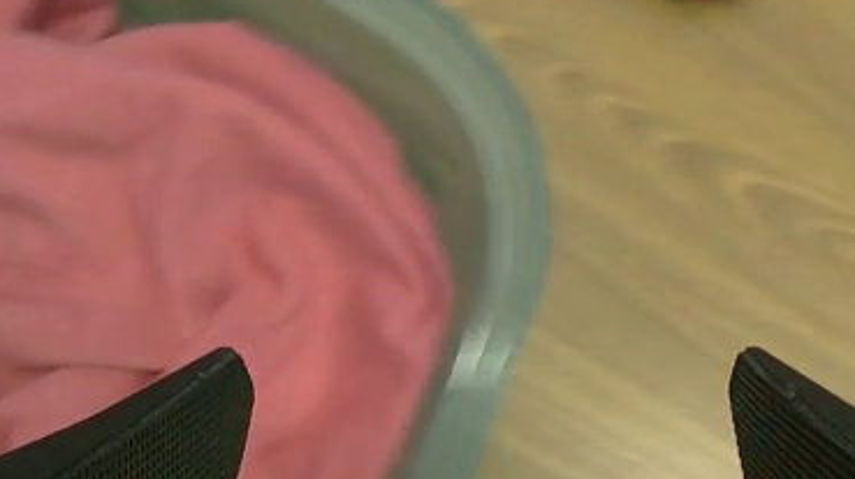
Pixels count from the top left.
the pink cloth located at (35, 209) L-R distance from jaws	Left: 129 mm.
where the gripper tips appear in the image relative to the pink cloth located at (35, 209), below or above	Below.
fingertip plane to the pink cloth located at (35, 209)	89 mm.
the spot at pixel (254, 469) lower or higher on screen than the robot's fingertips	Lower.
